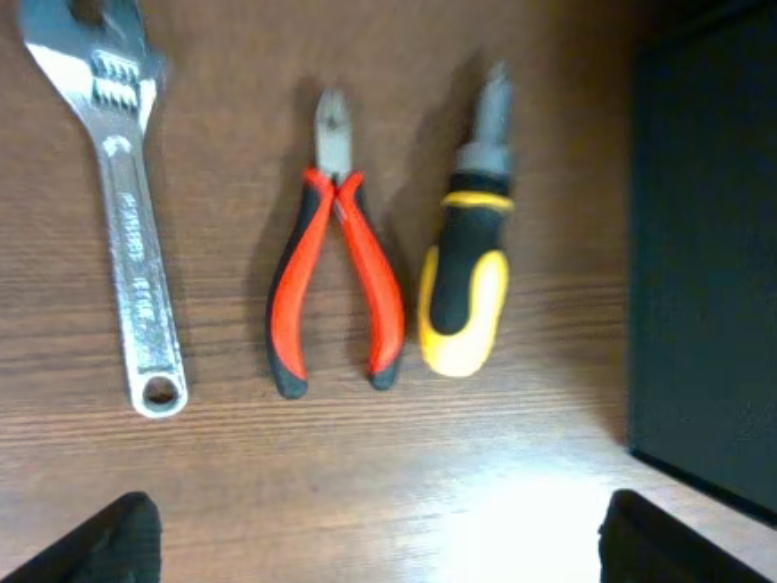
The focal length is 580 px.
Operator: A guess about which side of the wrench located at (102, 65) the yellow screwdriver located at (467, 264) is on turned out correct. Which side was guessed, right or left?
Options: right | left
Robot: right
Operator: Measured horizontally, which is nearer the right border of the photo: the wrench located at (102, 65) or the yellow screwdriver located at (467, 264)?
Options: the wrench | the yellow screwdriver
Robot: the yellow screwdriver
